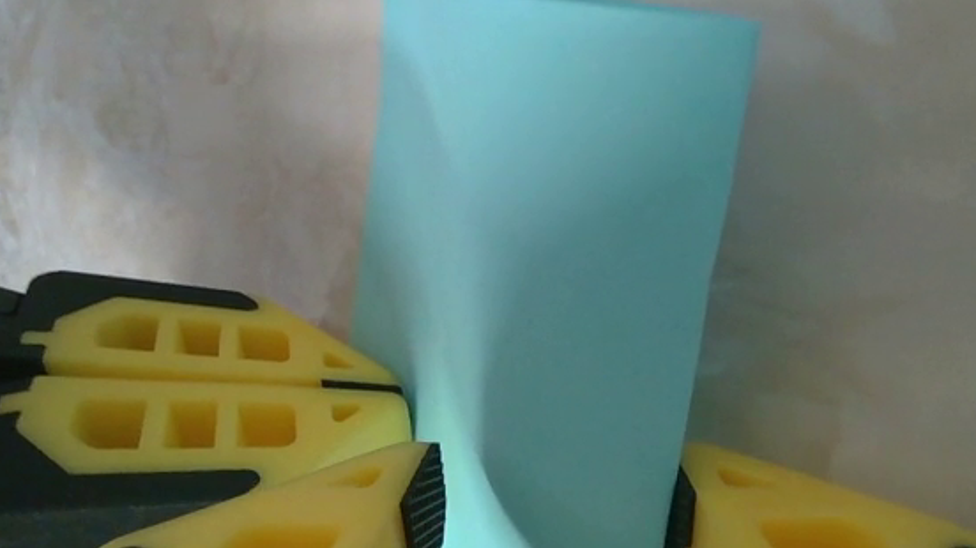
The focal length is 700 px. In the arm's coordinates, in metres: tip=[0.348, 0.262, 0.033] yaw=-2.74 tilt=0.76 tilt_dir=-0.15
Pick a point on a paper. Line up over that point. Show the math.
Paper: at (552, 170)
Where the gripper would land: (568, 465)
Offset right in the image ≈ -0.003 m
Offset up in the image ≈ 0.041 m
Image right, in the arm's axes = (cos(yaw), sin(yaw)) = (cos(-2.74), sin(-2.74)) = (-0.920, -0.391)
Image up, in the arm's axes = (-sin(yaw), cos(yaw)) = (0.391, -0.920)
Move = offset right × image right + offset up × image up = -0.003 × (-0.920, -0.391) + 0.041 × (0.391, -0.920) = (0.019, -0.037) m
Target = tip + move = (0.348, 0.262) + (0.019, -0.037) = (0.367, 0.225) m
Distance to move = √(0.019² + (-0.037)²) = 0.042 m
Lined up before the move (within 0.02 m)? 0.042 ≥ 0.02, so no
